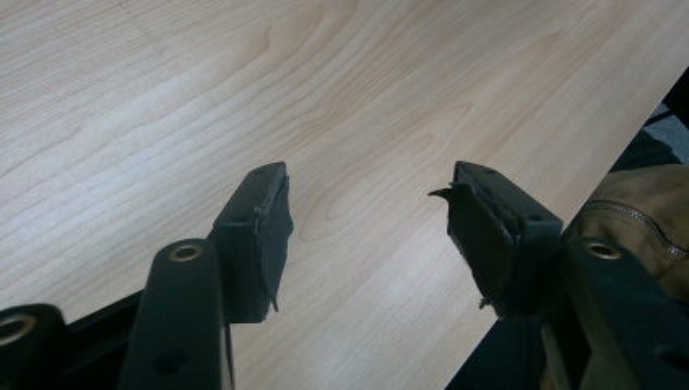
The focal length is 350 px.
In this image, the depth of the surface at x=25, y=30 is roughly 0.203 m.
By my estimate, the surface at x=387, y=44 is 0.276 m from the camera.
Looking through the camera, the surface at x=311, y=333 is about 0.208 m away.
The distance of the surface at x=418, y=25 from the surface at x=25, y=30 is about 0.264 m.
The straight-line distance between the surface at x=311, y=333 and the surface at x=538, y=156 is 0.230 m.
The surface at x=527, y=33 lies at a distance from the surface at x=387, y=44 of about 0.149 m.
